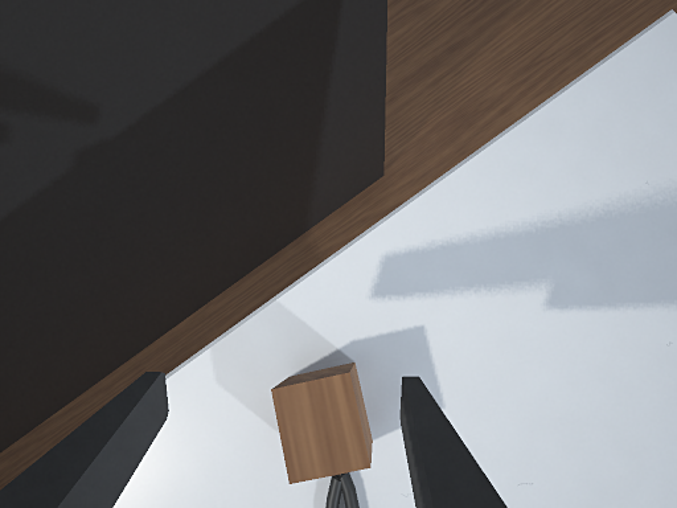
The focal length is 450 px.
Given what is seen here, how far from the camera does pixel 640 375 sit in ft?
0.576

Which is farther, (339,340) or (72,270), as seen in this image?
(72,270)

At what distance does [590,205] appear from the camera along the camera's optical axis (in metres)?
0.186

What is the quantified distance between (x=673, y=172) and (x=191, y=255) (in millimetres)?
656

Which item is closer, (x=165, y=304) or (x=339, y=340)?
(x=339, y=340)

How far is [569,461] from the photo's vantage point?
6.85 inches

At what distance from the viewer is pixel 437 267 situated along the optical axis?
0.618ft

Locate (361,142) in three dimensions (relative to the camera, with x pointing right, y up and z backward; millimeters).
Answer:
(39, 190, -757)

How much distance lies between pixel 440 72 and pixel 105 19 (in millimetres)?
911

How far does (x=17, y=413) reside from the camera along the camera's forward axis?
34.05 inches

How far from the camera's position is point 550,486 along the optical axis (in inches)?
6.83

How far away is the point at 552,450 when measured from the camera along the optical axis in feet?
0.574

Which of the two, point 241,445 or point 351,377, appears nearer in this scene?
point 351,377

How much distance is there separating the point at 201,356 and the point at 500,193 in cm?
14.6

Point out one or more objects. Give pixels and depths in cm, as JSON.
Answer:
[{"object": "block", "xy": [323, 423], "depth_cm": 15.4}]

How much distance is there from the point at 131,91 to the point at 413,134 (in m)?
0.788

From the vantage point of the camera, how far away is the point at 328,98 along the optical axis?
55.3cm

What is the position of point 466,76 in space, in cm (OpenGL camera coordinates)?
(30.0, 41.8, -104.9)
